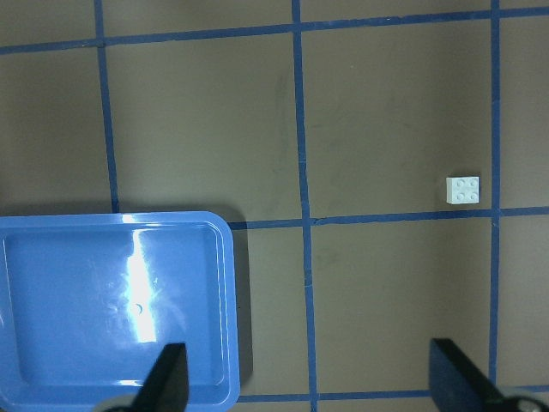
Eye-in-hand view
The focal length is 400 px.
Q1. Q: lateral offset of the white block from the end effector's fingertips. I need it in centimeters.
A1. 21.0 right

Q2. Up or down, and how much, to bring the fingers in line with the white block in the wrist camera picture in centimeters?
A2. 4.2 up

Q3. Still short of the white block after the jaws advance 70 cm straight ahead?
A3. no

